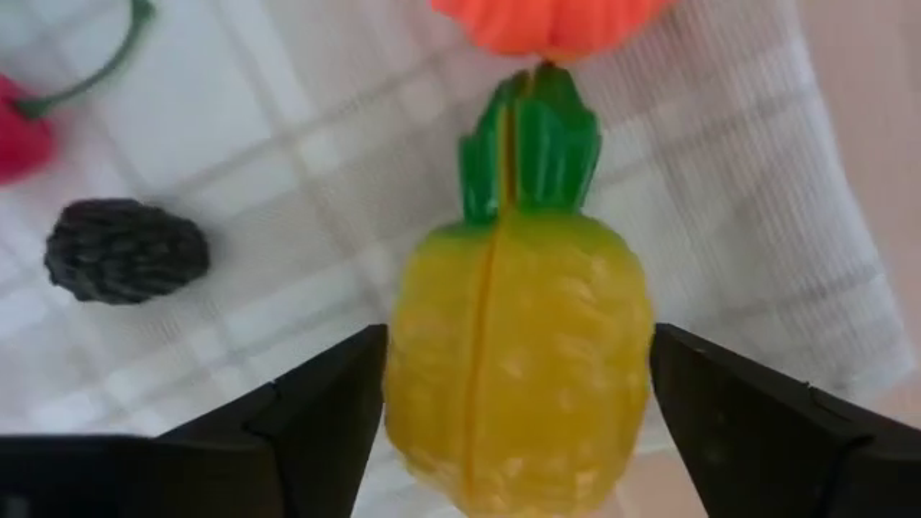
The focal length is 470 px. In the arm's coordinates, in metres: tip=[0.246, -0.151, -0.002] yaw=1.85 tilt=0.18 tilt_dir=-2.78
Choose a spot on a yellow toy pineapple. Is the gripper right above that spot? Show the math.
Yellow toy pineapple: pixel (514, 359)
Where the gripper would land: (507, 345)
Gap right in the picture ≈ -0.002 m
Gap up in the picture ≈ 0.010 m, after correcting for the viewing angle (in raw pixels, the point is below the landing spot)
Picture right, in the arm's axes = (cos(yaw), sin(yaw)) = (cos(1.85), sin(1.85)) = (-0.276, 0.961)
Picture up, in the arm's axes = (-sin(yaw), cos(yaw)) = (-0.961, -0.276)
Move = gap right × picture right + gap up × picture up = -0.002 × (-0.276, 0.961) + 0.010 × (-0.961, -0.276) = (-0.009, -0.005) m
Target = tip + move = (0.246, -0.151) + (-0.009, -0.005) = (0.237, -0.156) m
Length of the move = √((-0.009)² + (-0.005)²) = 0.010 m
Lined up (within 0.02 m)? 0.010 < 0.02, so yes
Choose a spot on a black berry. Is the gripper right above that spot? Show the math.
Black berry: pixel (125, 248)
Where the gripper would land: (507, 345)
Gap right in the picture ≈ -0.076 m
Gap up in the picture ≈ 0.025 m
Picture right, in the arm's axes = (cos(yaw), sin(yaw)) = (cos(1.85), sin(1.85)) = (-0.276, 0.961)
Picture up, in the arm's axes = (-sin(yaw), cos(yaw)) = (-0.961, -0.276)
Move = gap right × picture right + gap up × picture up = -0.076 × (-0.276, 0.961) + 0.025 × (-0.961, -0.276) = (-0.003, -0.080) m
Target = tip + move = (0.246, -0.151) + (-0.003, -0.080) = (0.243, -0.231) m
Length of the move = √((-0.003)² + (-0.080)²) = 0.080 m
Lined up (within 0.02 m)? 0.080 ≥ 0.02, so no
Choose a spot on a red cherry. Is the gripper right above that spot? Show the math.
Red cherry: pixel (22, 123)
Where the gripper would land: (507, 345)
Gap right in the picture ≈ -0.099 m
Gap up in the picture ≈ 0.050 m
Picture right, in the arm's axes = (cos(yaw), sin(yaw)) = (cos(1.85), sin(1.85)) = (-0.276, 0.961)
Picture up, in the arm's axes = (-sin(yaw), cos(yaw)) = (-0.961, -0.276)
Move = gap right × picture right + gap up × picture up = -0.099 × (-0.276, 0.961) + 0.050 × (-0.961, -0.276) = (-0.021, -0.109) m
Target = tip + move = (0.246, -0.151) + (-0.021, -0.109) = (0.225, -0.260) m
Length of the move = √((-0.021)² + (-0.109)²) = 0.111 m
Lined up (within 0.02 m)? 0.111 ≥ 0.02, so no
